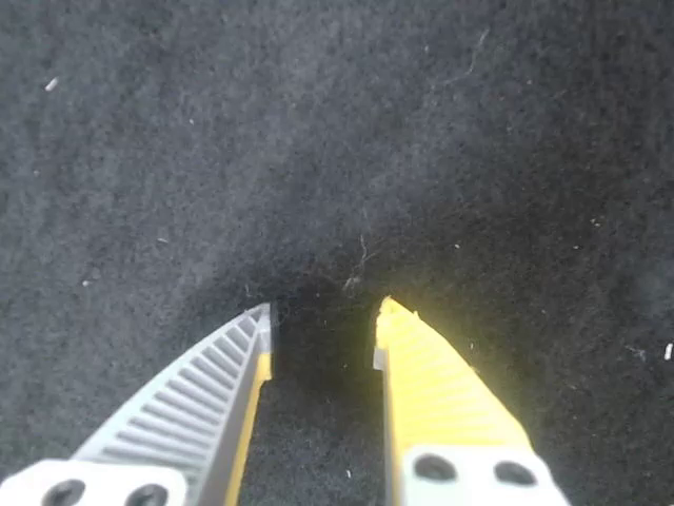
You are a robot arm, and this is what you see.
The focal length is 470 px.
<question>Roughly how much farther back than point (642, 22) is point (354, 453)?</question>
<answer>Looks like 2.7 cm.</answer>
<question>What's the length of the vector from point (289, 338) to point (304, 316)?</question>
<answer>It comes to 0.6 cm.</answer>
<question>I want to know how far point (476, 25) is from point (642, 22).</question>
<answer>It comes to 3.1 cm.</answer>
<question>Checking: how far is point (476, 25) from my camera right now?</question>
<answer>The depth is 8.4 cm.</answer>
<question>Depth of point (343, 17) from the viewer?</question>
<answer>8.3 cm, roughly.</answer>
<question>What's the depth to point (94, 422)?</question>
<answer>It's roughly 10.6 cm from the lens.</answer>
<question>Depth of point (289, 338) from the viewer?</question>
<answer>Estimated at 10.2 cm.</answer>
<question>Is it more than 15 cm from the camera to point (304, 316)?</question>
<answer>No.</answer>
